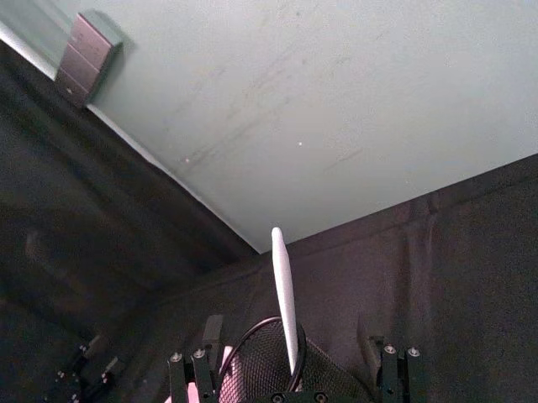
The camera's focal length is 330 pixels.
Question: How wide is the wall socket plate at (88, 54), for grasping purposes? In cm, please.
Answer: about 10.2 cm

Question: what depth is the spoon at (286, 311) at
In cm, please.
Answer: about 21.0 cm

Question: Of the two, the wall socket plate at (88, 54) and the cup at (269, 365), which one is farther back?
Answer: the wall socket plate

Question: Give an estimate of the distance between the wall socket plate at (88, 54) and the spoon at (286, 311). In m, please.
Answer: about 0.816 m

